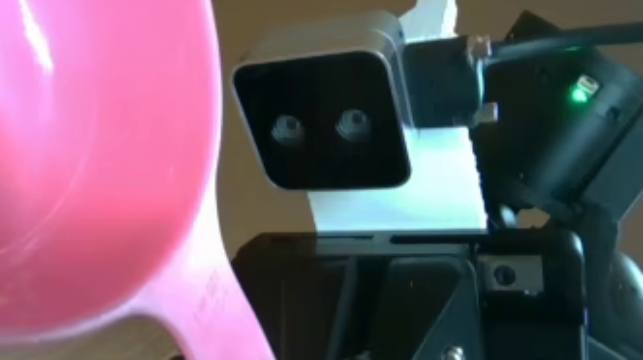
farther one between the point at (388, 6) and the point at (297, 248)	point at (388, 6)
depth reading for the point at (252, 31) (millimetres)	946
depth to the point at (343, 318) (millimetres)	154
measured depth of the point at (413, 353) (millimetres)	140
